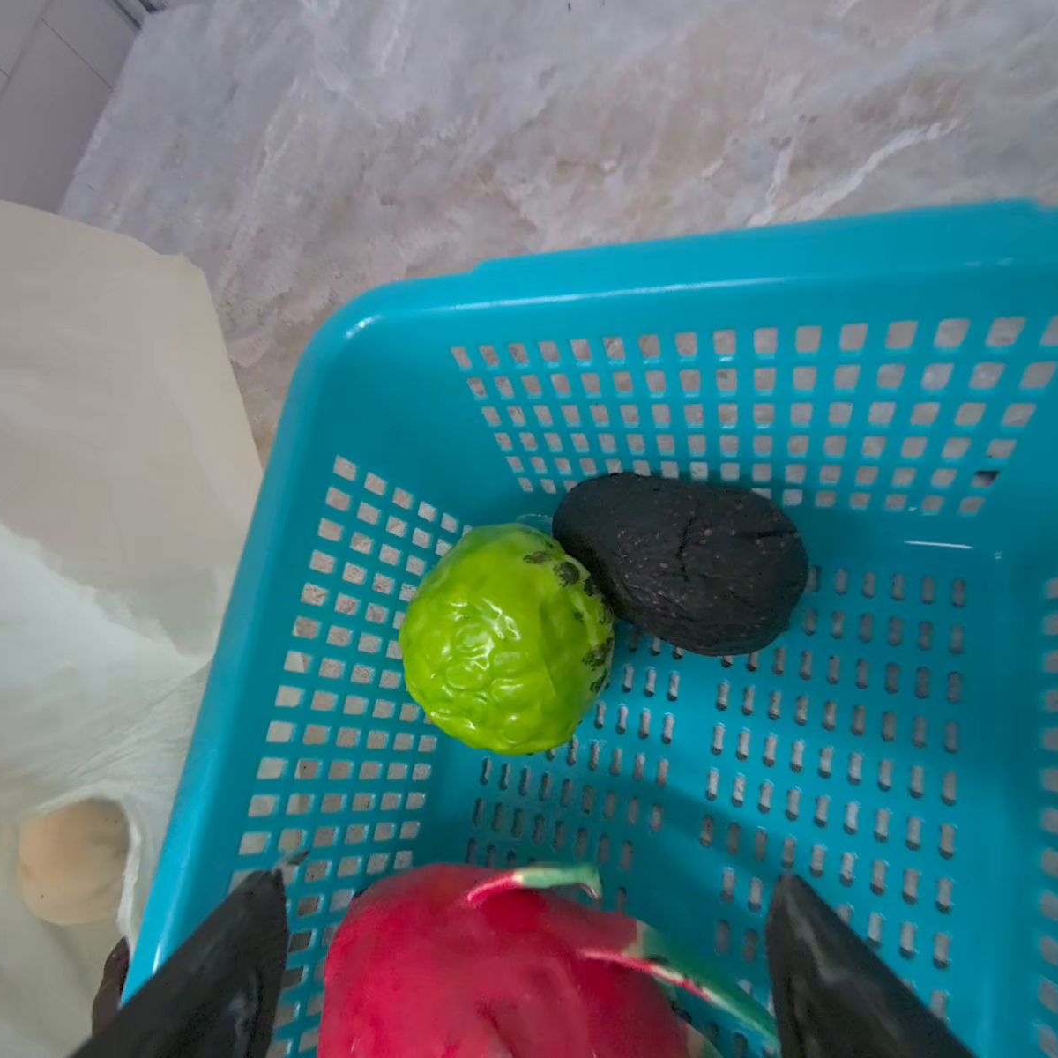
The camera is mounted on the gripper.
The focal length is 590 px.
With axes x forward, y right, z down, give the vector in m that goes from the camera to the avocado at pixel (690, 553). (0.196, 0.050, 0.002)
